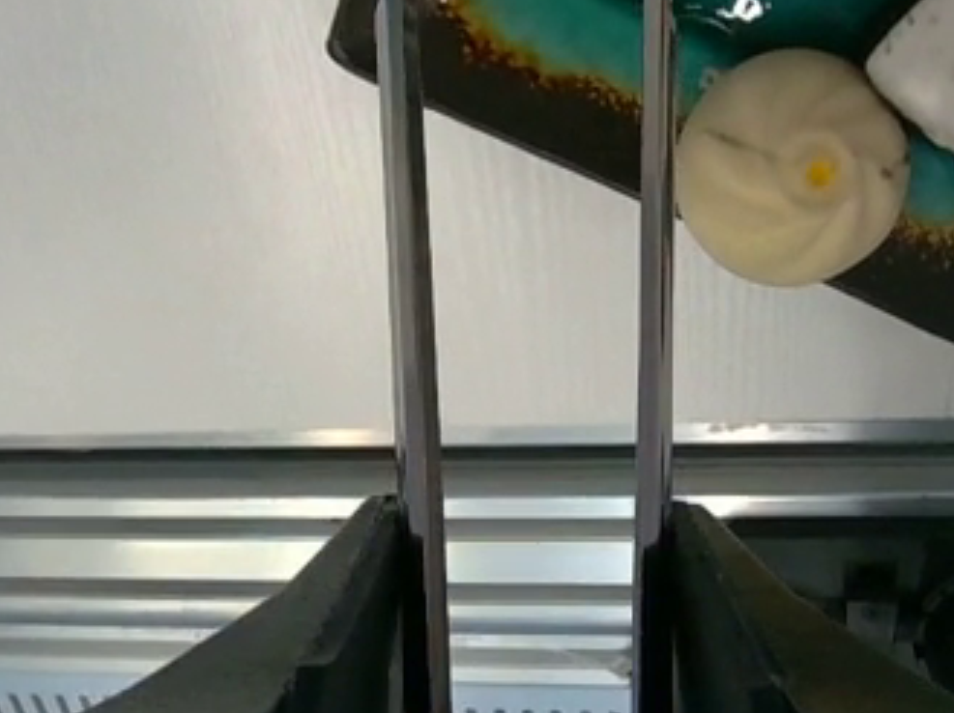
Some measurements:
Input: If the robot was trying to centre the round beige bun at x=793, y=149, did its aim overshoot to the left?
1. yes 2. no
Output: 1
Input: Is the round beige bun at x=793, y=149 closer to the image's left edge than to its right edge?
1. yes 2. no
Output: 2
